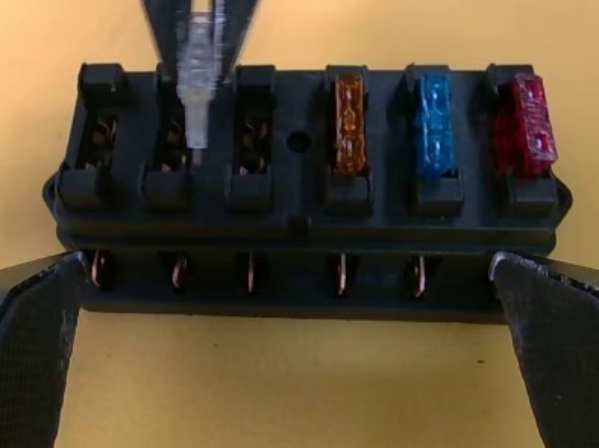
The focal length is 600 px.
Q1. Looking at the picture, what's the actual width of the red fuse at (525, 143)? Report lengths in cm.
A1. Width-wise, the red fuse at (525, 143) comes in at 1.1 cm.

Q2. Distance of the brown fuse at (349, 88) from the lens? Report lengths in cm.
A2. The brown fuse at (349, 88) sits 11.1 cm from the camera.

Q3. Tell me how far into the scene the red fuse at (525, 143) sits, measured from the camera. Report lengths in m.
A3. Measured from the camera, the red fuse at (525, 143) is 0.103 m away.

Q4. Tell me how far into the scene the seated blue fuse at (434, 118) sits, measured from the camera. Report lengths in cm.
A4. Along the camera's viewing axis, the seated blue fuse at (434, 118) is 10.8 cm out.

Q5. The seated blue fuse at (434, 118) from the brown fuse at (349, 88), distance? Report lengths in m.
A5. The brown fuse at (349, 88) lies at a distance from the seated blue fuse at (434, 118) of about 0.016 m.

